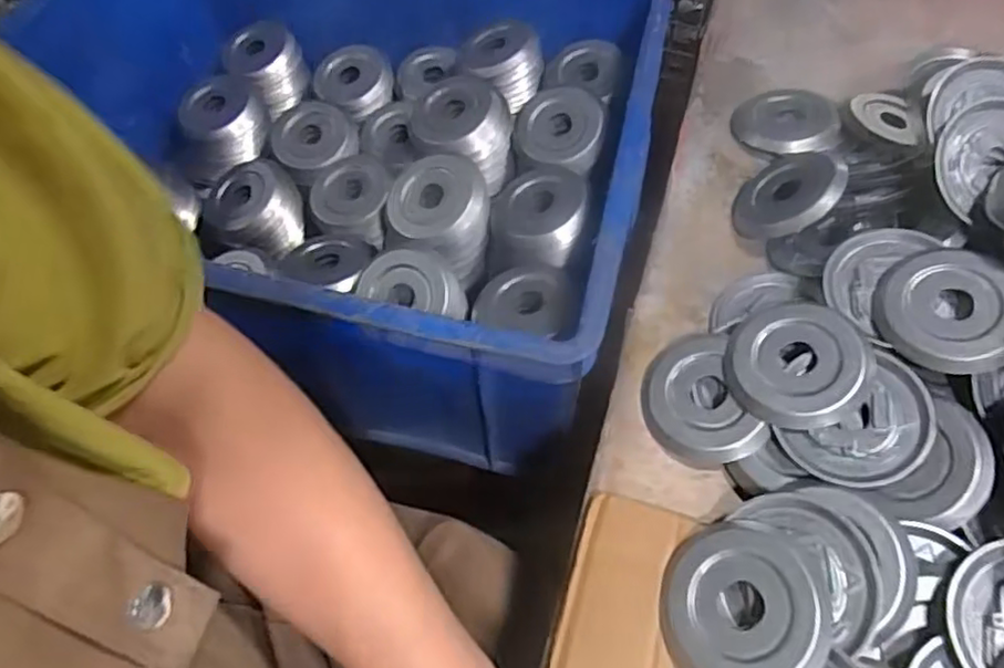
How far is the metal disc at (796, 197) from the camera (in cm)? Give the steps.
Edges: (733, 227), (845, 165)
Real size: about 9.5 cm
Size in the image = sqrt((845 - 733)^2 + (227 - 165)^2) = 128 px
Focal length: about 710 px
Distance from the camera = focal length * real size / size in the image = 710 * 9.5 / 128 = 52.7 cm
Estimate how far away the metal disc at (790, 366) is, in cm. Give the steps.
Edges: (723, 366), (876, 366)
Real size: about 9.3 cm
Size in the image = 876 - 723 = 153 px
Distance from the camera = focal length * real size / size in the image = 710 * 9.3 / 153 = 43.2 cm
